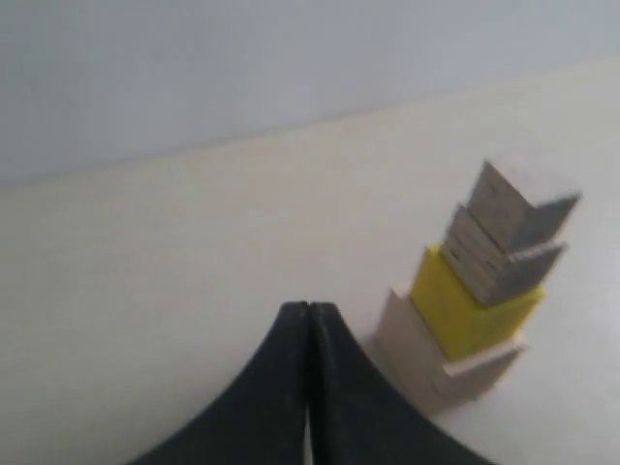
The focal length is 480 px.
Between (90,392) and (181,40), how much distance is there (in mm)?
352

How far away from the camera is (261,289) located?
47.9 centimetres

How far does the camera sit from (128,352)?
423 mm

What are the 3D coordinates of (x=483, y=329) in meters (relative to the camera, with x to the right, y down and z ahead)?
(0.125, 0.084, 0.341)

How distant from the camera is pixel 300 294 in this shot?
47.8 cm

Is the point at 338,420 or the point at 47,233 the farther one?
the point at 47,233

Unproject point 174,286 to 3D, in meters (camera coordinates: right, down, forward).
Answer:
(-0.131, 0.074, 0.471)

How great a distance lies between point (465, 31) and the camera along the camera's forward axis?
27.04 inches

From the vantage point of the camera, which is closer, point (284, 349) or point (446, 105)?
point (284, 349)

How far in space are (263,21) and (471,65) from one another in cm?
36.9

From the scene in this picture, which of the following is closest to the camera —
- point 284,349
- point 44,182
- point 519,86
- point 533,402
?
point 284,349

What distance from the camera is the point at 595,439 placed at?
41.1 cm

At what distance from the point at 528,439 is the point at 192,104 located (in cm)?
48.5

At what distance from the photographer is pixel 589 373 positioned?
0.452 metres

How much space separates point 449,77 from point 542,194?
0.519 m

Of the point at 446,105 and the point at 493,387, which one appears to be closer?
the point at 493,387

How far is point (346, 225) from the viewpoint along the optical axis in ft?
1.792

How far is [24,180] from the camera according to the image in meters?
0.548

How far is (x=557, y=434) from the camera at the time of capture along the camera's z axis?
0.411m

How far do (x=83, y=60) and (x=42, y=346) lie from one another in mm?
276

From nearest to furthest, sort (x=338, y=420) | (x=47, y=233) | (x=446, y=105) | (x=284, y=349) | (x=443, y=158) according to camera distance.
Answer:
(x=338, y=420) → (x=284, y=349) → (x=47, y=233) → (x=443, y=158) → (x=446, y=105)

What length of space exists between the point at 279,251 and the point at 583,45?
68.5 cm

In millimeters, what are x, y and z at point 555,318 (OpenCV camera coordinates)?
(251, 109, 489)
